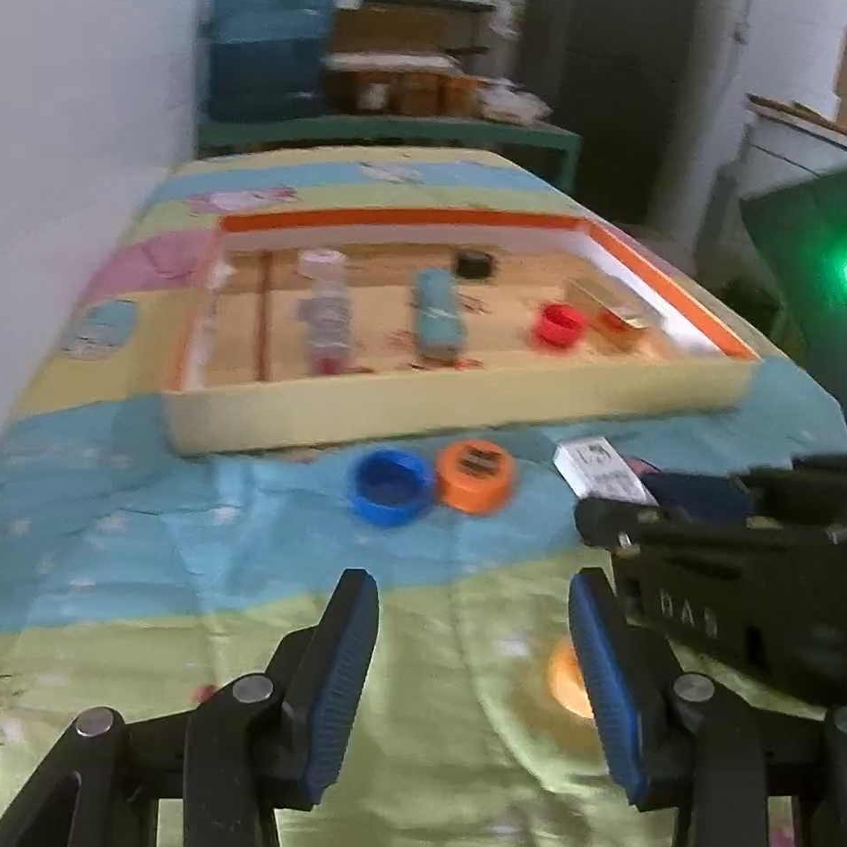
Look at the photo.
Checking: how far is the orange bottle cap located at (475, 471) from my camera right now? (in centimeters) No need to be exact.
21 cm
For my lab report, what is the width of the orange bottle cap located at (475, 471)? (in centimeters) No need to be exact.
3 cm
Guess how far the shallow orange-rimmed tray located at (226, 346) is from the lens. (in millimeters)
267 mm
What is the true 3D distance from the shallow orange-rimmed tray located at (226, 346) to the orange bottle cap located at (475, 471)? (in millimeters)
156 mm
